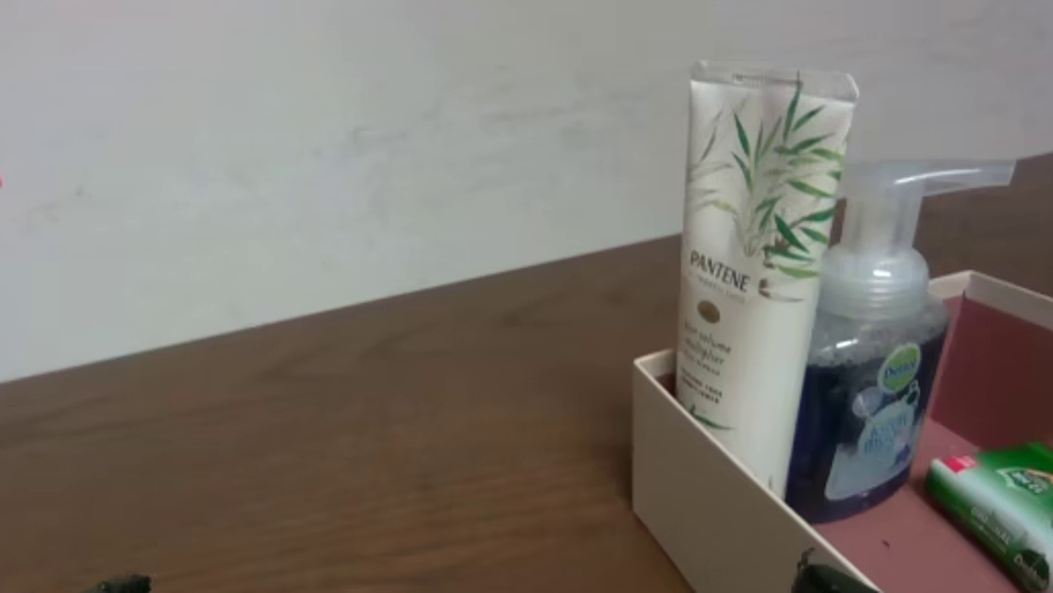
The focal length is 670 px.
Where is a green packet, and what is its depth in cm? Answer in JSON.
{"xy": [1027, 502], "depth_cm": 28.0}
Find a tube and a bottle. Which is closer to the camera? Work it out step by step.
Tube: at (767, 113), depth ≈ 21.7 cm
Bottle: at (882, 320), depth ≈ 27.2 cm
Depths: 21.7 < 27.2
Closer to the camera: tube
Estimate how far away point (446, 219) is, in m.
0.60
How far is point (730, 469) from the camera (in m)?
0.24
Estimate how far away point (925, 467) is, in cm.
34.2
